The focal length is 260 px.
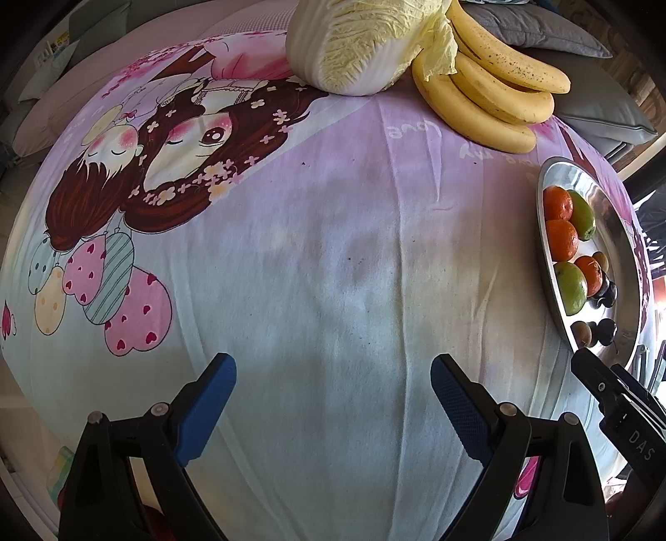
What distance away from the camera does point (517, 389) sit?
13.6cm

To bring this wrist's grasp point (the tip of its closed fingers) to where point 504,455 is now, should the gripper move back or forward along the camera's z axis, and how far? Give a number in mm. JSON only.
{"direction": "back", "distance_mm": 87}

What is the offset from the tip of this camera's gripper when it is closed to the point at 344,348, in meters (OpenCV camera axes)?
(0.007, 0.000, 0.010)

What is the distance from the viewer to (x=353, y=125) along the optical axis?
0.18 meters

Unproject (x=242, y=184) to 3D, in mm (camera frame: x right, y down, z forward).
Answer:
(-63, -72, 162)

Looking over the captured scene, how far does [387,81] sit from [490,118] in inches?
4.12

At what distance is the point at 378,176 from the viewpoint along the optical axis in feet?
0.55

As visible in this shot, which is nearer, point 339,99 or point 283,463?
point 283,463

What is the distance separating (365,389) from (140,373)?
5.77 inches

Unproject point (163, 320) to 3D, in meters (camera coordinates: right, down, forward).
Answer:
(-0.108, 0.022, 0.137)

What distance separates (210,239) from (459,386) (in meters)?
0.16

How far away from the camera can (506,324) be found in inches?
5.86

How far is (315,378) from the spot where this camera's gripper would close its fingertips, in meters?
0.02

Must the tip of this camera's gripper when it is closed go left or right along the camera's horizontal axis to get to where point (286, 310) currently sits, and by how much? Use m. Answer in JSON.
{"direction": "left", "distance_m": 0.026}

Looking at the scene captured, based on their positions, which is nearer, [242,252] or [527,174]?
[242,252]

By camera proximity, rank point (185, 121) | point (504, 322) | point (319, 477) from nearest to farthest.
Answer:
1. point (319, 477)
2. point (504, 322)
3. point (185, 121)

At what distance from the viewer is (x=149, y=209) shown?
15.6 cm

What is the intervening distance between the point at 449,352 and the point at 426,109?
21.7cm

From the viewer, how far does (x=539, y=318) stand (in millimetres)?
151

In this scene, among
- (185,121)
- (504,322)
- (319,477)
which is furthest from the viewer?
(185,121)

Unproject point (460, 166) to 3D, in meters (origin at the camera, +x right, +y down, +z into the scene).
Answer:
(0.109, -0.100, 0.178)

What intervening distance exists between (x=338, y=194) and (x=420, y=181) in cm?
6.4

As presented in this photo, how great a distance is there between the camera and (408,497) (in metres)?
0.12

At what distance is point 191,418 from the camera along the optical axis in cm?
6.6

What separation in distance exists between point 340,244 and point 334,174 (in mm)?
54

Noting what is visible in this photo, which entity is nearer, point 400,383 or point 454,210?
point 400,383

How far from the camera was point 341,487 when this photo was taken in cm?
11.9
